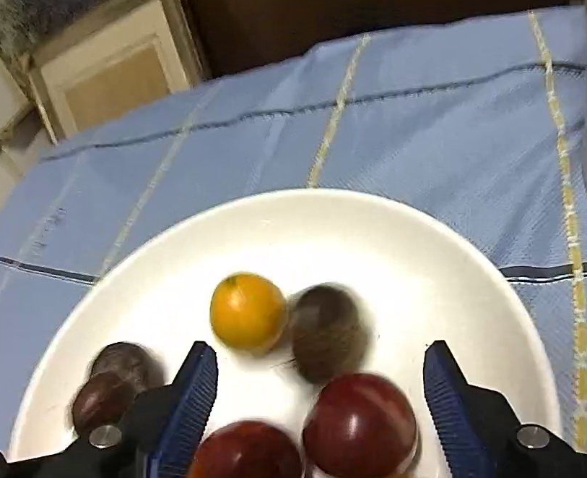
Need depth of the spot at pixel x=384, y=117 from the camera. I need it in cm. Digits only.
29.7

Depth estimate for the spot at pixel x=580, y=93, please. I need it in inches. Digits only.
9.2

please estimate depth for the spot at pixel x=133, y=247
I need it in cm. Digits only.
32.2

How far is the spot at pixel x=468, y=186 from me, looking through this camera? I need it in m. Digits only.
0.229

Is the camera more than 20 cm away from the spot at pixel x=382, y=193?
Yes

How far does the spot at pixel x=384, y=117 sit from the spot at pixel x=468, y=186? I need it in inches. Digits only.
3.7

